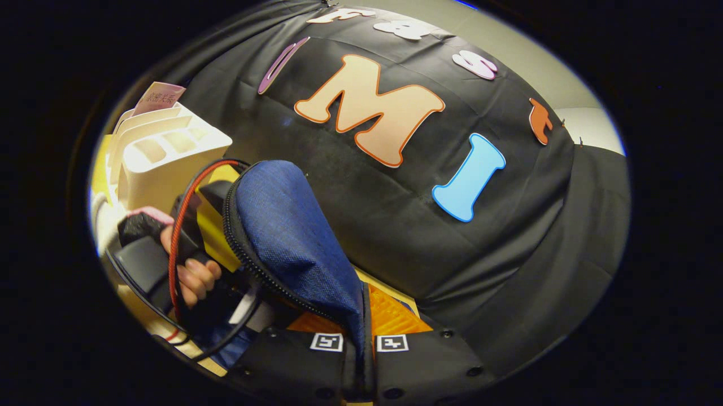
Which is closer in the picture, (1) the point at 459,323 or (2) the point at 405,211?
(2) the point at 405,211

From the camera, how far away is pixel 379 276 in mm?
536

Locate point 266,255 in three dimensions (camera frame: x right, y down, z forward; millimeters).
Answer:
(-45, 25, 73)

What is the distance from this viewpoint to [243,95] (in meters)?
0.44

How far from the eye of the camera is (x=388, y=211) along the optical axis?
1.622ft

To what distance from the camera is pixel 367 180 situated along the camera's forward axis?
486 millimetres

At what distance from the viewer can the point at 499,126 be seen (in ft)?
1.43

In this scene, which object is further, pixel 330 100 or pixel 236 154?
pixel 236 154

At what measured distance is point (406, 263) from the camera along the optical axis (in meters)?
0.52

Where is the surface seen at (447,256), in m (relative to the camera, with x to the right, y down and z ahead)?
(0.271, 0.176, 0.508)

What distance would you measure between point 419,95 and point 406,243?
1.651 ft

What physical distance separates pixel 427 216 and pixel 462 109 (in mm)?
405

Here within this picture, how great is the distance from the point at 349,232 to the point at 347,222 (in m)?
0.03

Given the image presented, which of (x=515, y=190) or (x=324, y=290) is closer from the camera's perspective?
(x=324, y=290)

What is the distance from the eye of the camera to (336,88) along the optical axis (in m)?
0.42

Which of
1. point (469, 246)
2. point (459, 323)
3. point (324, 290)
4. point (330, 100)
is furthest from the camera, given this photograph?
point (459, 323)

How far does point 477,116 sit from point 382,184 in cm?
42.1

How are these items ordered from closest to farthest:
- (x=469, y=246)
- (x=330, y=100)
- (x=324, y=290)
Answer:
1. (x=324, y=290)
2. (x=330, y=100)
3. (x=469, y=246)

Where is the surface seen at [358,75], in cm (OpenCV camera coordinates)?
(-1.1, -45.4, 40.9)

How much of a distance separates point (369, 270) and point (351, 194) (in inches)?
10.74

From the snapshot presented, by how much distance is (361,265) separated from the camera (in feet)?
1.74

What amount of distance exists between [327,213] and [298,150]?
232mm

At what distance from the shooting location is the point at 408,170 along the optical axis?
47.3 centimetres
